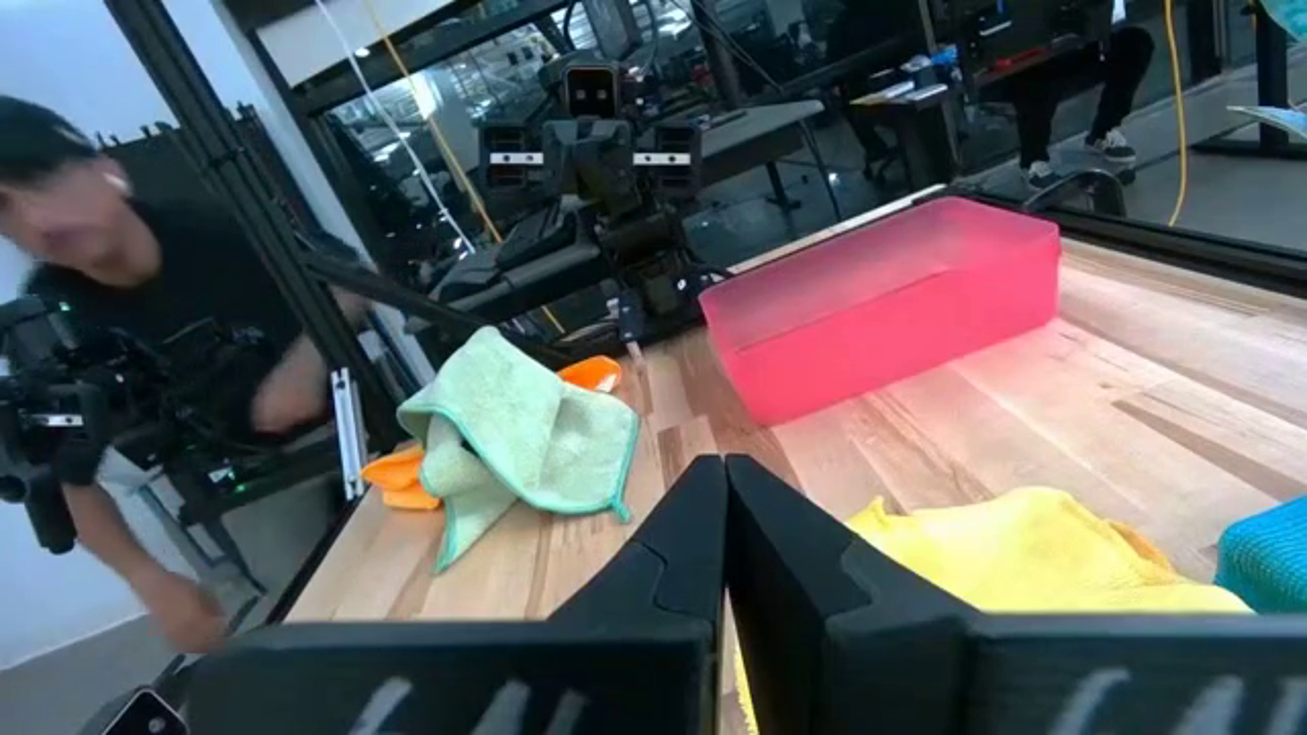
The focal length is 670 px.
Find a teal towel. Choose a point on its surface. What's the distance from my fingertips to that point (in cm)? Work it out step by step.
Where the fingertips would meet: pixel (731, 483), depth ~ 10.9 cm
Teal towel: pixel (546, 431), depth ~ 55.6 cm
Ahead = object depth - fingertip depth = 55.6 - 10.9 = 44.7 cm
Right of the fingertips ~ -11.2 cm
Down from the fingertips ~ 3.3 cm
Total distance = sqrt(ahead**2 + right**2 + down**2) = sqrt(44.7**2 + (-11.2)**2 + 3.3**2) = 46.2 cm
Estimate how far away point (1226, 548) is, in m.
0.202
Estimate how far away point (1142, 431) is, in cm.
34.7
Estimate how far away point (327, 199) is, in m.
3.427
